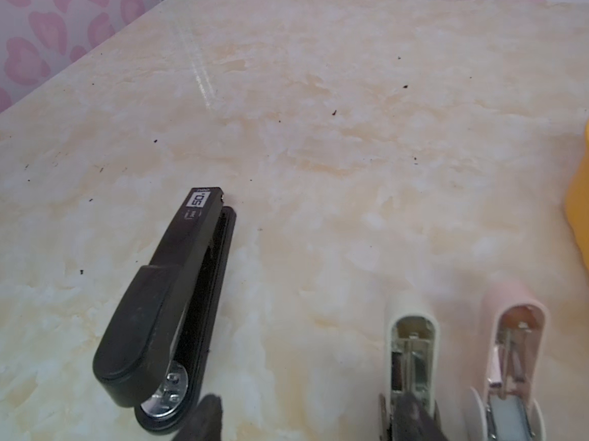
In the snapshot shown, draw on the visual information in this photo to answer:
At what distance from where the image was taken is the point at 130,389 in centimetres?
16.4

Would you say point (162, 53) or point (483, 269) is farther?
point (162, 53)

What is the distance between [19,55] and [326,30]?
0.470 m

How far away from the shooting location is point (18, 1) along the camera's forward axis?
51.8 centimetres

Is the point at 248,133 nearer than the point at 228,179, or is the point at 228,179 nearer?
the point at 228,179

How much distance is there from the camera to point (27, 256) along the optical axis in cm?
29.8

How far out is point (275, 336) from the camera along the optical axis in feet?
0.726

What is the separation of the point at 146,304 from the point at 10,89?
55.1 cm

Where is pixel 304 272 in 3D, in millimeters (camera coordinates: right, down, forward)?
(8, 35, 246)

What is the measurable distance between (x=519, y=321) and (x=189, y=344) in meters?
0.182

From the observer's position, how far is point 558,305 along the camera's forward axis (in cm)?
20.3

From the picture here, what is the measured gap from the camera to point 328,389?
0.647ft

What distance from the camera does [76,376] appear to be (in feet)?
0.746

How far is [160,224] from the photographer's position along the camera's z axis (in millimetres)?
296

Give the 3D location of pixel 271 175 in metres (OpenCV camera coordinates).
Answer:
(-0.020, -0.038, 0.310)

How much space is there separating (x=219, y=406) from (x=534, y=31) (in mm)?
485

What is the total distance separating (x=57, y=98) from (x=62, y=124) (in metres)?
0.070

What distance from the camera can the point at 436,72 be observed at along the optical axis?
36.5 cm

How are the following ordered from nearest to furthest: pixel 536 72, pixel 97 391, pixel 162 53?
pixel 97 391 < pixel 536 72 < pixel 162 53

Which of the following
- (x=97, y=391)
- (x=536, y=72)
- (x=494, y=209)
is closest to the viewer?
(x=97, y=391)

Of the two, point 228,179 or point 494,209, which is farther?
point 228,179

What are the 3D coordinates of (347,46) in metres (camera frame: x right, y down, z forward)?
(0.068, -0.206, 0.427)

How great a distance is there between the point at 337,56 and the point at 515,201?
26.6 centimetres
